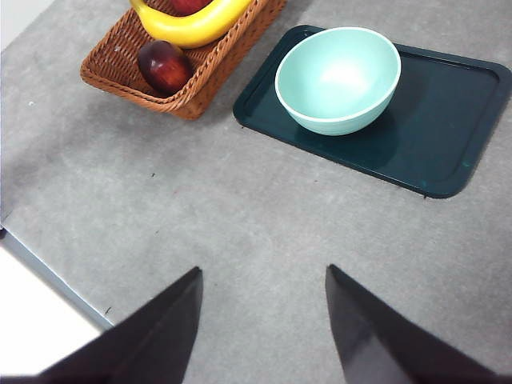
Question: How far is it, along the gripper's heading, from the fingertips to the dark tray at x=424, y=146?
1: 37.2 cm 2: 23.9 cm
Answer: 2

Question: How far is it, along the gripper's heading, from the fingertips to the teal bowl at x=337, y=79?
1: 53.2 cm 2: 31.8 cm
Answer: 2

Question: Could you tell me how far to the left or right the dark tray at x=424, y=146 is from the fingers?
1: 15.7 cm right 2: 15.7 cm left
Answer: 1

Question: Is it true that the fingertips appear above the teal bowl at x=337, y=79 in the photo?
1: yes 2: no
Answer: 2

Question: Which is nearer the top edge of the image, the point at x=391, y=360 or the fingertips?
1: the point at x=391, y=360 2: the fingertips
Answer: 2

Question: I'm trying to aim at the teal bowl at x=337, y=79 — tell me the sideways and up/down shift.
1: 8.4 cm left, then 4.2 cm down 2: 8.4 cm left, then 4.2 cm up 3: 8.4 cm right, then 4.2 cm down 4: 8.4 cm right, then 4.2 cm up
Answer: 4

